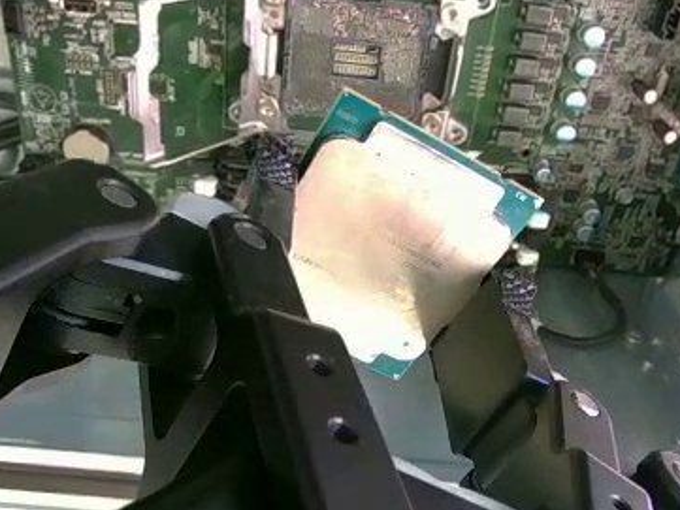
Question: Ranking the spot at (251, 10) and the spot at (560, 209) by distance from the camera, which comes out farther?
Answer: spot at (560, 209)

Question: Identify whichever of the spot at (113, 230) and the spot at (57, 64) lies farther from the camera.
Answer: spot at (57, 64)

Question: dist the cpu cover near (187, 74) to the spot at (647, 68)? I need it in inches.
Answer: 7.4

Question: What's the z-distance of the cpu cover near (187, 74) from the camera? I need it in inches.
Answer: 12.4

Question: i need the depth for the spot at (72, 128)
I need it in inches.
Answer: 12.8

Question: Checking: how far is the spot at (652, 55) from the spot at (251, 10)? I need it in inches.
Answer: 6.4

